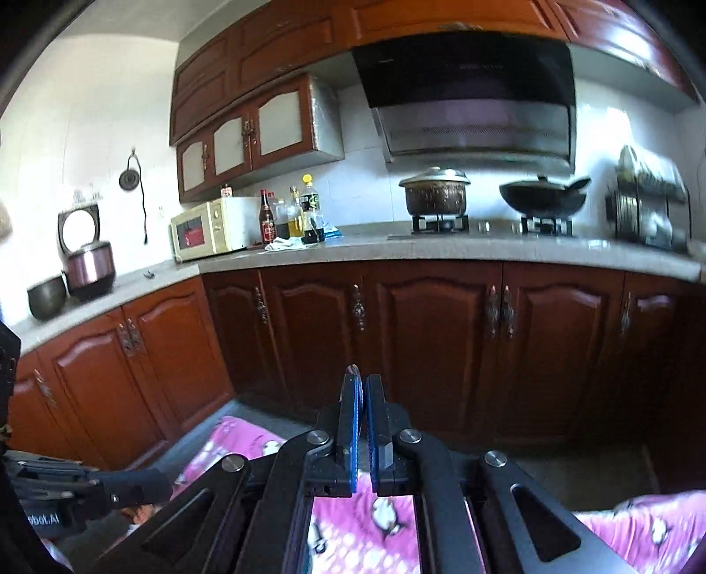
Query: Distance of pixel (362, 540) from the lens? No need to be exact. Spell it out.
Result: Ten inches
Query: Which one is less deep in the scene, pixel (411, 148) or pixel (186, 243)?
Result: Pixel (411, 148)
Query: Of the two, pixel (480, 300) and pixel (242, 258), which is closest to the camera?
Result: Pixel (480, 300)
Query: Is it the case that pixel (432, 187) is closer to the camera than pixel (176, 145)? Return a boolean.
Result: True
Query: How far from pixel (480, 300) is pixel (242, 258)? No need to be exact. Spell it out.
Result: Thirty-three inches
Query: For the log: distance between pixel (176, 145) and pixel (411, 148)? No need to be exact. Spell it out.
Result: Fifty-nine inches
